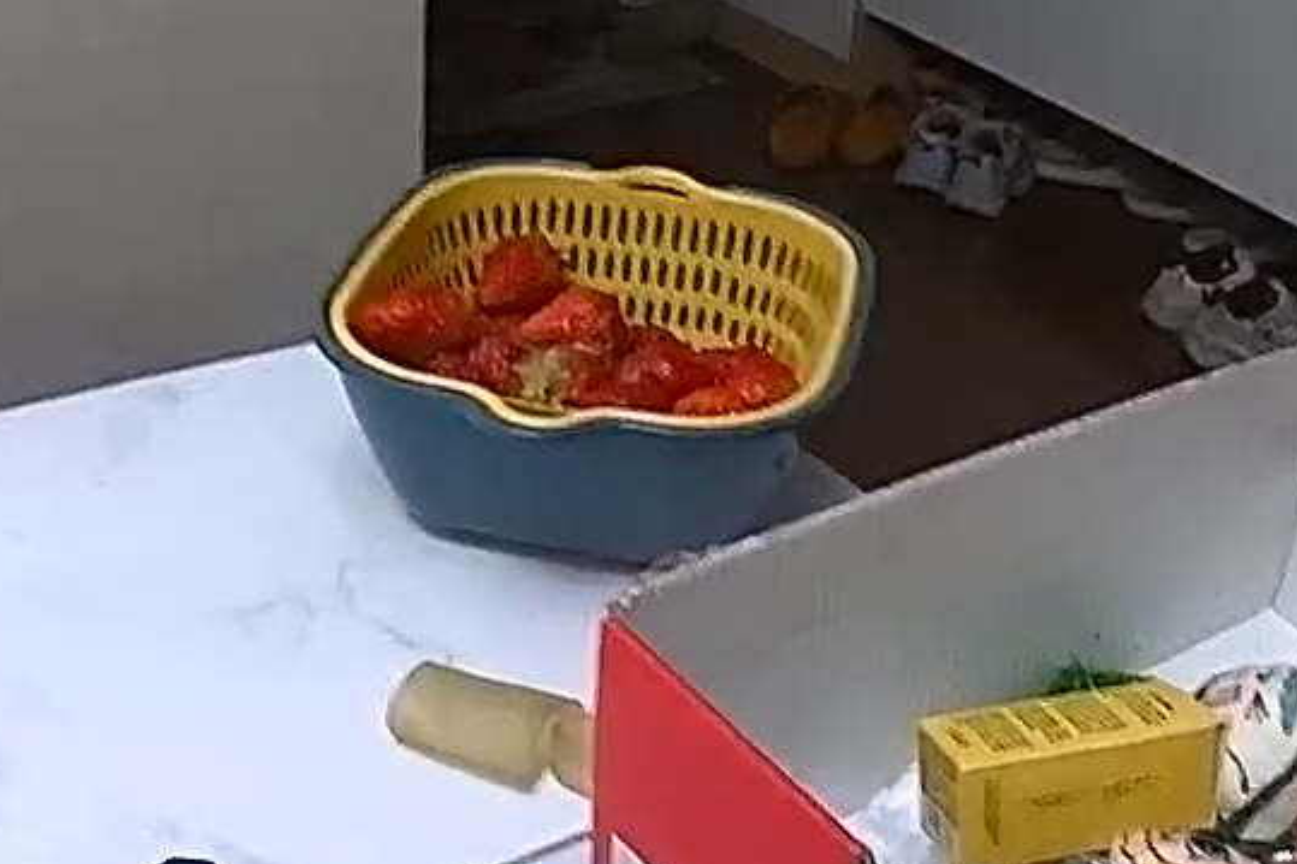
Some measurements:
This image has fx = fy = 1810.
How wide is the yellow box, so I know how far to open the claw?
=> Close to 3.9 cm.
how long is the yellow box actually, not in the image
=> Maybe 7.4 cm.
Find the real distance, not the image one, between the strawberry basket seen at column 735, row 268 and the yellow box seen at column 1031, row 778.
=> Roughly 29.7 cm in a straight line.
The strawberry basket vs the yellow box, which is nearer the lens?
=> That's the yellow box.
